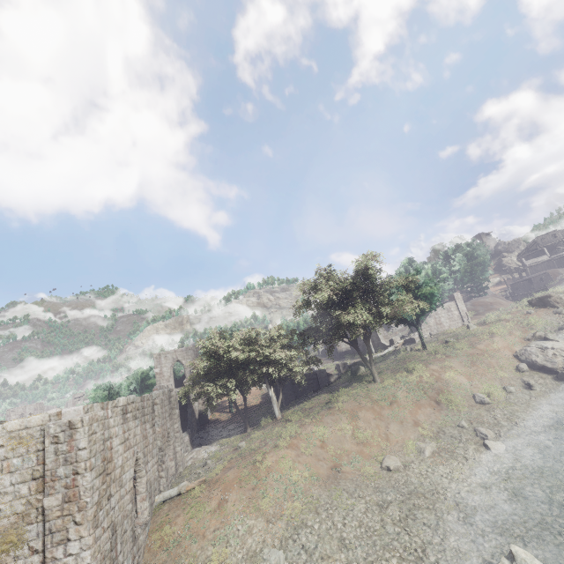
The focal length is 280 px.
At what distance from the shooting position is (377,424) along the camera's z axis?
2061 centimetres

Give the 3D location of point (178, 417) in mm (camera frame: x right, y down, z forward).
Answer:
(-8904, 11632, 24250)

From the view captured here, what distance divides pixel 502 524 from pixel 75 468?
17.1 metres

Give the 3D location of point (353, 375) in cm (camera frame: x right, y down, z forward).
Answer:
(794, 1037, 3117)

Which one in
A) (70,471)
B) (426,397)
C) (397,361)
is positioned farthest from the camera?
(397,361)

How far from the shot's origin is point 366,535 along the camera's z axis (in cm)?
1247

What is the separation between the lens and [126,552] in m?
11.5

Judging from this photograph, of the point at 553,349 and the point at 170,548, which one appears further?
the point at 553,349

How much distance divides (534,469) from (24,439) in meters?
23.4

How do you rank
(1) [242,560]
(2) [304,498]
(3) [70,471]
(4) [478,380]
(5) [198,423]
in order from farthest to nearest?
(5) [198,423], (4) [478,380], (2) [304,498], (1) [242,560], (3) [70,471]

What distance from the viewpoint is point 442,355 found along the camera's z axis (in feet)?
92.7

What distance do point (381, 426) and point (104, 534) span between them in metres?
17.2

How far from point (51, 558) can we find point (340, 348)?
58.9 metres

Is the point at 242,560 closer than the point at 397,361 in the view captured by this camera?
Yes

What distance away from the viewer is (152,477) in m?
16.3

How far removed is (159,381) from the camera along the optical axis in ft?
125

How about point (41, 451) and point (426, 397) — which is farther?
point (426, 397)

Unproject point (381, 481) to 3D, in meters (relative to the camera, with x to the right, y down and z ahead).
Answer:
(5.58, 11.24, 15.88)

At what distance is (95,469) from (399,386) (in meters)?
21.7

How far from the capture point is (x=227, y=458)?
1914cm

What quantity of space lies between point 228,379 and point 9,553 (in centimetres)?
1804

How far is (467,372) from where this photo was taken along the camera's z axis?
25234mm

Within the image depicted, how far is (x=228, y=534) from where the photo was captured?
13.3 meters
